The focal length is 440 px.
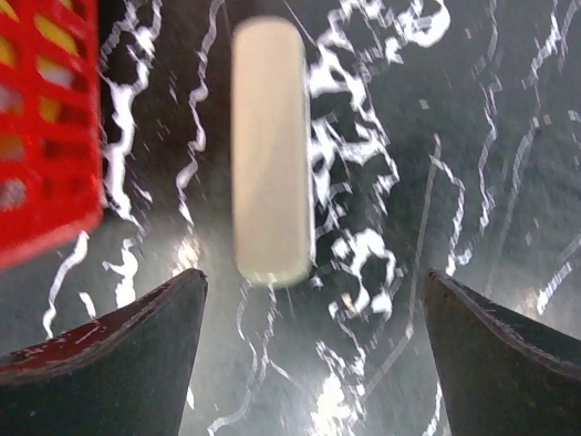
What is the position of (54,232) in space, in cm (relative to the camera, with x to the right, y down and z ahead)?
(-8.7, 0.6, 16.5)

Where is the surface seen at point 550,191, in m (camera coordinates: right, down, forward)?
(0.126, -0.013, 0.201)

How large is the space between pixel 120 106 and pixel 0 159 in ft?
0.290

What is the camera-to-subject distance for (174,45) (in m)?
0.211

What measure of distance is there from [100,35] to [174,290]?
0.153m

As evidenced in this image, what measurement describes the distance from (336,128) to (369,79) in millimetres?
28

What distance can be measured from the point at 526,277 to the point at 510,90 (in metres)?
0.091

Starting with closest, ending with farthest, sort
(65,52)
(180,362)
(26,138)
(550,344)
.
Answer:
(550,344) < (180,362) < (26,138) < (65,52)

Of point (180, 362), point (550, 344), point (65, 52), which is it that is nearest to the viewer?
point (550, 344)

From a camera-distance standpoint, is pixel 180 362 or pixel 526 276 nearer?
pixel 180 362

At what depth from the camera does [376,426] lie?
215 millimetres

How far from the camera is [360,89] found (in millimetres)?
206

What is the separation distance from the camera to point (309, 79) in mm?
207

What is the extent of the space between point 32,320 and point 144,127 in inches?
4.46

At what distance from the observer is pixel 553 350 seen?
76 mm

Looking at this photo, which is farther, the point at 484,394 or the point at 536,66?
the point at 536,66

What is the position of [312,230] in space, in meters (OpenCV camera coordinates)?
(0.011, 0.006, 0.212)

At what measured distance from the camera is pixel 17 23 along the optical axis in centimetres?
14.1

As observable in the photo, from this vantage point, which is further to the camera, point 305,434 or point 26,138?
point 305,434

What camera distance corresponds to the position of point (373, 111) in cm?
20.6

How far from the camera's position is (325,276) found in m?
0.212

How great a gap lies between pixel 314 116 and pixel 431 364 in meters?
0.135

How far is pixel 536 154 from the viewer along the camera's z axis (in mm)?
201
